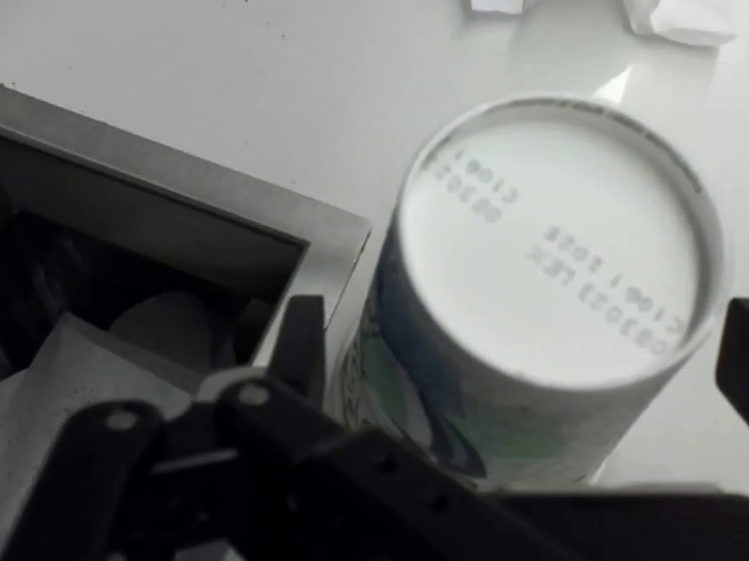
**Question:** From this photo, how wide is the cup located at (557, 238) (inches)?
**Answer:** About 2.2 inches, judging by the image.

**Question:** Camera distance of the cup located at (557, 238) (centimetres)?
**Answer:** 13.0 centimetres.

